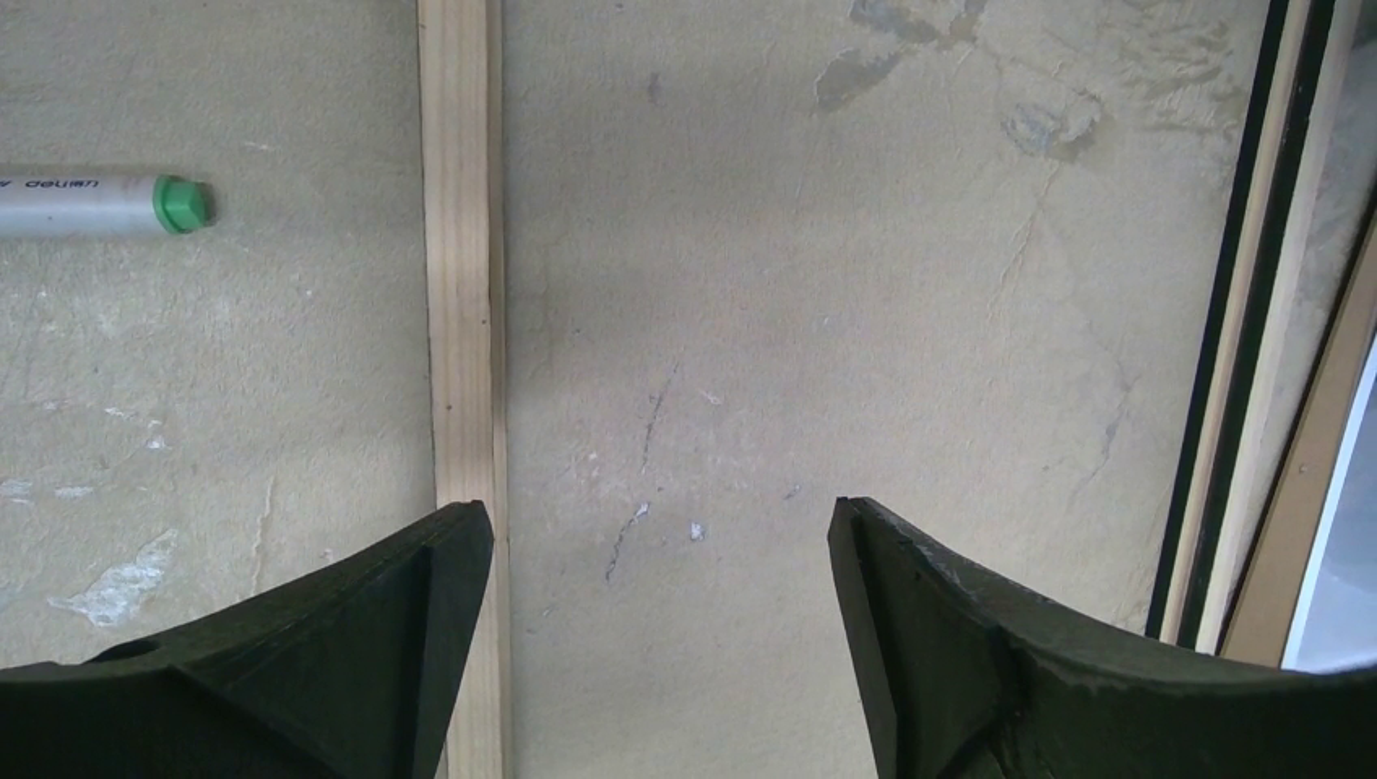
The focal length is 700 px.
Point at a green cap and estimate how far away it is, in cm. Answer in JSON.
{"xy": [179, 195], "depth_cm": 15.5}
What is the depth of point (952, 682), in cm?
8.9
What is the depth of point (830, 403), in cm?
24.0
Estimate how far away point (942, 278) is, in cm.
24.5
